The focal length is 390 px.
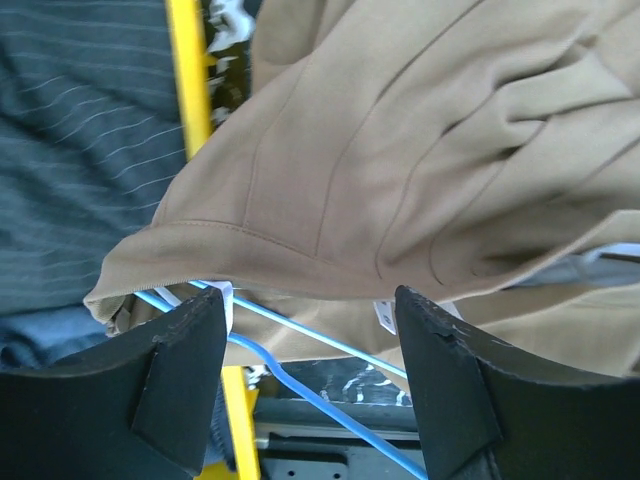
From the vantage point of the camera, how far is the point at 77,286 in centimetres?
27.3

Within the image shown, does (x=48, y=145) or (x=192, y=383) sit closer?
(x=192, y=383)

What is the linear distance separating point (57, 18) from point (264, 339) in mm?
223

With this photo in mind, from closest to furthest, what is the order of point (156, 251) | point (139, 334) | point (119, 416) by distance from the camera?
point (119, 416) < point (139, 334) < point (156, 251)

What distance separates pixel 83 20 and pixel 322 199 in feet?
0.578

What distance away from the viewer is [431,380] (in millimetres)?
104

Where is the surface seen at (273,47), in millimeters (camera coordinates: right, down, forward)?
(-27, -110, 218)

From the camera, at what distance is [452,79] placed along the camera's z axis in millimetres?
205

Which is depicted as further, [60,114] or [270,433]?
[270,433]

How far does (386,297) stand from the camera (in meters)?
0.199

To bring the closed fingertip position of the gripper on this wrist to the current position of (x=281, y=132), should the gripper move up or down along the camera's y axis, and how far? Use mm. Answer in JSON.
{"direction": "up", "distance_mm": 76}

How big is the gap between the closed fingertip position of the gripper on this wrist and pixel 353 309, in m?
0.087

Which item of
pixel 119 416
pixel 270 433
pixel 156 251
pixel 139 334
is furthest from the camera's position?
pixel 270 433

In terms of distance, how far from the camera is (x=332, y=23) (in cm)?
20.2

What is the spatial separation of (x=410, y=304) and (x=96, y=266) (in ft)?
0.759

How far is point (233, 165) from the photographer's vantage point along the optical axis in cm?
19.2

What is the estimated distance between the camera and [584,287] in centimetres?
23.1

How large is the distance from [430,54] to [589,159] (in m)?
0.109

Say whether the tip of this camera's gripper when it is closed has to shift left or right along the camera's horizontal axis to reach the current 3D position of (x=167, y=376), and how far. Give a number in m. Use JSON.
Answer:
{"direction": "left", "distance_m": 0.032}

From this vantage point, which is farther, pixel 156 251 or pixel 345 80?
pixel 345 80

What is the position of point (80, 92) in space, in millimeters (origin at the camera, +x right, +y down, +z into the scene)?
(-142, -89, 228)

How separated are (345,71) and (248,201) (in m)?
0.084

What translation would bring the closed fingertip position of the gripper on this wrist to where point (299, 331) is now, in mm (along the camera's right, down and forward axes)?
(-11, 31, 73)

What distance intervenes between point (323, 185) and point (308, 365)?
175 millimetres

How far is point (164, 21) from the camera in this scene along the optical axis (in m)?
0.215

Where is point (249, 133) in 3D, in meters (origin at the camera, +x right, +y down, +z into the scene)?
(-0.036, -0.055, 0.196)

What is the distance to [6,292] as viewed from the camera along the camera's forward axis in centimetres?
27.1
